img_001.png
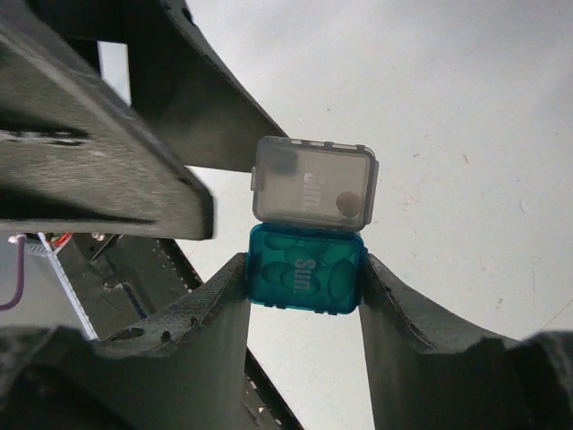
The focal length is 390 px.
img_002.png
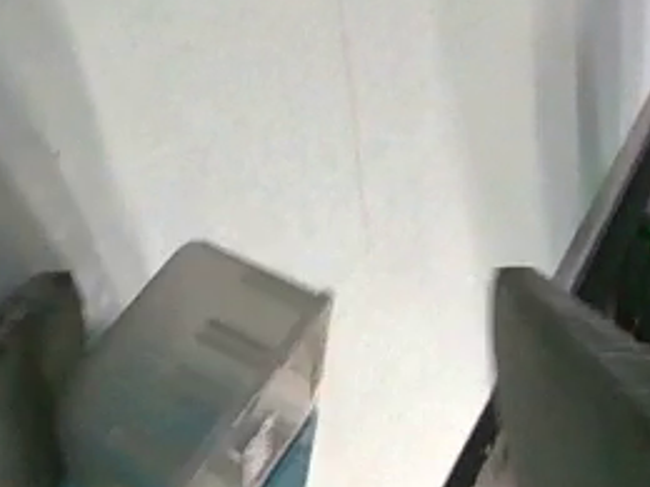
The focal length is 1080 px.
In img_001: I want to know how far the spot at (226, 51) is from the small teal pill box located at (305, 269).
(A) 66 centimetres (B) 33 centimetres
(B) 33 centimetres
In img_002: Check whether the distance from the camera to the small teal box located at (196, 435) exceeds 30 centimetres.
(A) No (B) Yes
(A) No
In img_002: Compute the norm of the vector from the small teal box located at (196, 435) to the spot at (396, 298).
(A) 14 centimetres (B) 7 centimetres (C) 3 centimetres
(A) 14 centimetres
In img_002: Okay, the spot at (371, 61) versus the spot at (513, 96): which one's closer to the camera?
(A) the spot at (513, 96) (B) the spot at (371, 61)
(B) the spot at (371, 61)
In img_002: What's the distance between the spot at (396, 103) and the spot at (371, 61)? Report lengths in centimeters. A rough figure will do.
2 centimetres.
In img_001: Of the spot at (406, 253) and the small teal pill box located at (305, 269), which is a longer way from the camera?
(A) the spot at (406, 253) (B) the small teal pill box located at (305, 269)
(A) the spot at (406, 253)
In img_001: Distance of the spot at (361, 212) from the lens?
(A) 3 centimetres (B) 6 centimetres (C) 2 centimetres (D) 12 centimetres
(D) 12 centimetres
